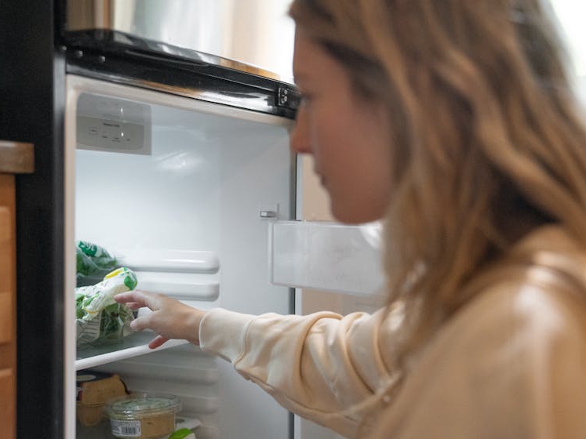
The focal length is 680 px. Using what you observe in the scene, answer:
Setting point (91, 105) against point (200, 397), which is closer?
point (91, 105)

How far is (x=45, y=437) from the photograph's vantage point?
0.89 m

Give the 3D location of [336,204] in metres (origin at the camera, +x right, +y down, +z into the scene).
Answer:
(0.04, -0.01, 0.64)

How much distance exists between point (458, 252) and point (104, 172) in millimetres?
1149

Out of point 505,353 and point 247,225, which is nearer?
point 505,353

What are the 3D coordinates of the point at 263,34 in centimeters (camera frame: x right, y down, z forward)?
(-5, -30, 109)

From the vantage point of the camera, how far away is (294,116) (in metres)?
1.28

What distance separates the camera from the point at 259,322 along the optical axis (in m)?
1.00

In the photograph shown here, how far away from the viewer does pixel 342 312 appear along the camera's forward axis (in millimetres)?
1315

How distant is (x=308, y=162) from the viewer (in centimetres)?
131

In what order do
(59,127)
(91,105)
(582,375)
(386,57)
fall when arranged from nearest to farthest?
(582,375), (386,57), (59,127), (91,105)

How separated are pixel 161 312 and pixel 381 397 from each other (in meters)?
0.46

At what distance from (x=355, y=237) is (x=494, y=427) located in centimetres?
63

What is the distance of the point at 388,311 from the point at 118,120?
748mm

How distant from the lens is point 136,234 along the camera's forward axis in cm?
152

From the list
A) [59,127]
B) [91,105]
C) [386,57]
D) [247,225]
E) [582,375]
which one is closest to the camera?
[582,375]

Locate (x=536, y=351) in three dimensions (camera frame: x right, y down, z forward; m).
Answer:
(0.14, 0.08, 0.41)

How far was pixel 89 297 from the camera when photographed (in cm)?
127

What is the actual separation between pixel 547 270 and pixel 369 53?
0.70 feet

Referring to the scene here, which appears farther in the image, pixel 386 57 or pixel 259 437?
pixel 259 437

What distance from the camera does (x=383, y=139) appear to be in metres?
0.56

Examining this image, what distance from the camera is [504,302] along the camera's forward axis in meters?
0.43

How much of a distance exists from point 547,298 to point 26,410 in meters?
0.73
